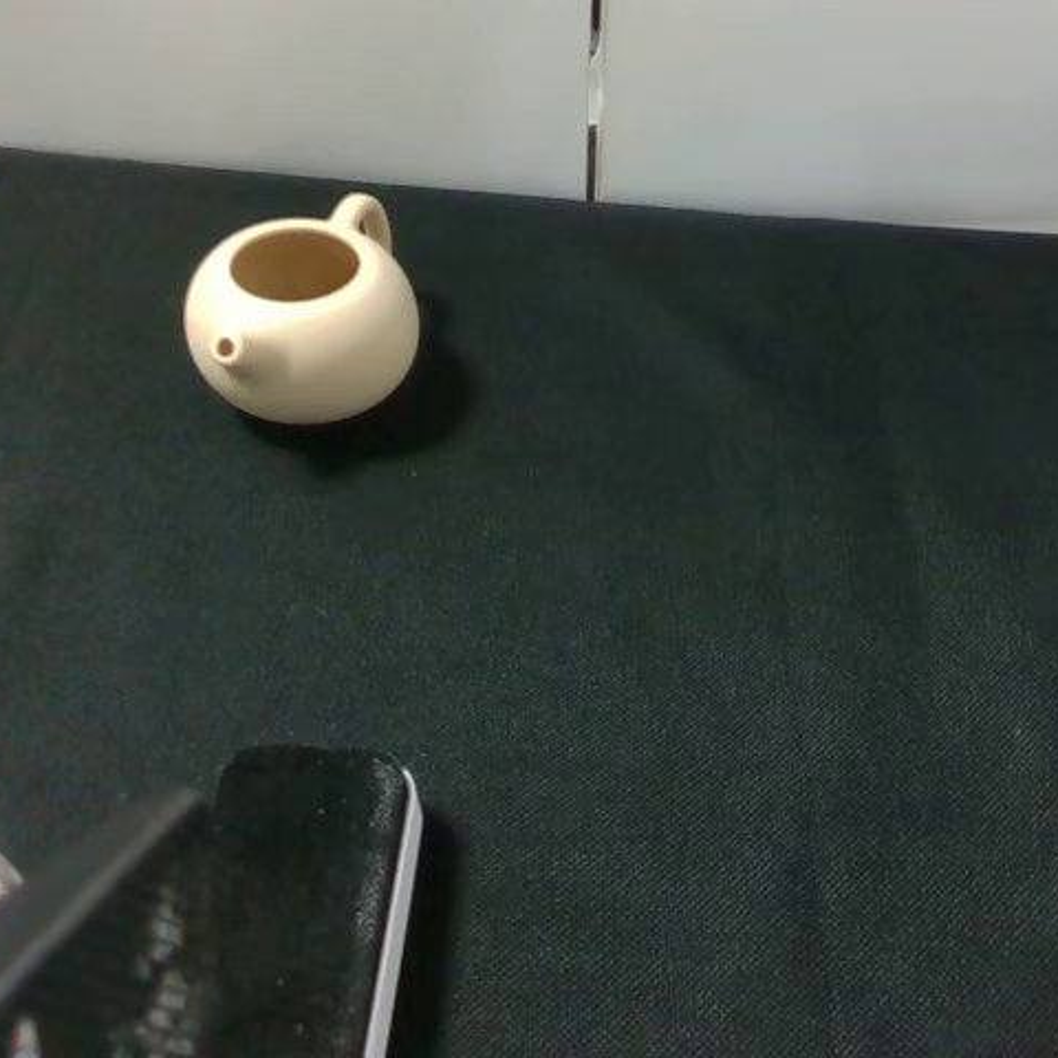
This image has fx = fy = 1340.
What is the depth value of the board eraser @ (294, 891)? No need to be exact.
36 cm
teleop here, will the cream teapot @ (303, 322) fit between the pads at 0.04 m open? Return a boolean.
false
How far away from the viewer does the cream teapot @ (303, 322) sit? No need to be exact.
48 cm
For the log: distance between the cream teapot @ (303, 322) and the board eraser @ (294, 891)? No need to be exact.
21 cm
